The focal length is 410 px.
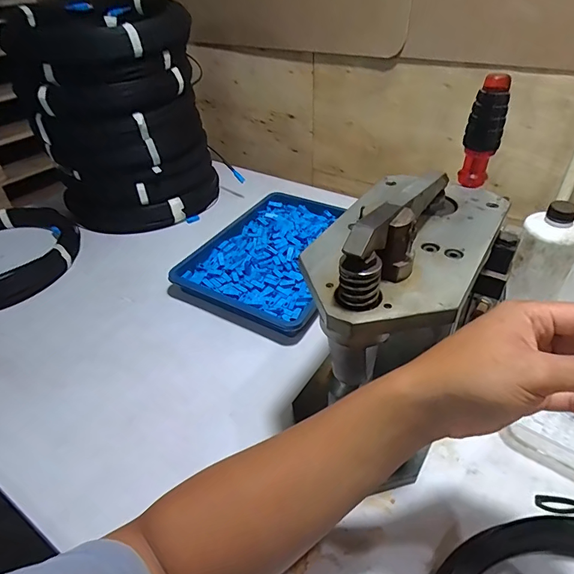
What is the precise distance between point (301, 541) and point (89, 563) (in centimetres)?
13.8

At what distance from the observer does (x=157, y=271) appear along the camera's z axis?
0.700m

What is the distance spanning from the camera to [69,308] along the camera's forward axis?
64.3cm

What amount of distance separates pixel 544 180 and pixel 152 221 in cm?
74.2

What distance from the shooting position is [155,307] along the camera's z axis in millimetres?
656

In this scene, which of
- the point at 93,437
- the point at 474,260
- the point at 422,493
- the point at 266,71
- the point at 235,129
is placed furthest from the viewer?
the point at 235,129

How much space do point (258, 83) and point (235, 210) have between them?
345mm

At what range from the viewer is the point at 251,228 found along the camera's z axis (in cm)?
74.7

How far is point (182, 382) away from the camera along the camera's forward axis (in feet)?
1.706

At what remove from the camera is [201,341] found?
58.7cm

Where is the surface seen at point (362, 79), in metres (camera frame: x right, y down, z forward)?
(0.153, -0.421, 0.846)

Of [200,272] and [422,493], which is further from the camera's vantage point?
[200,272]

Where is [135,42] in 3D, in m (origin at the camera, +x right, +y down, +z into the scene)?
(-0.223, -0.361, 0.617)

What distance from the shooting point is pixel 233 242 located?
2.353 feet

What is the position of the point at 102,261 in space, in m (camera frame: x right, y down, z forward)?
(-0.317, -0.044, 0.714)

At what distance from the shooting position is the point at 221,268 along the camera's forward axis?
681 mm

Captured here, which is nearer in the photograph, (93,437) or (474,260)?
(474,260)

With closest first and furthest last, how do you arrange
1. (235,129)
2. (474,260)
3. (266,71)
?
(474,260) → (266,71) → (235,129)

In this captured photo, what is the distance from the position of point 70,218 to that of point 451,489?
0.839m

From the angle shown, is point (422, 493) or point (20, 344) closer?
point (422, 493)

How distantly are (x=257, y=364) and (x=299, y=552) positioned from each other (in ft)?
0.902

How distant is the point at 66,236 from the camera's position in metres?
0.728

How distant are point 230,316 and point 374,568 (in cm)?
37.4
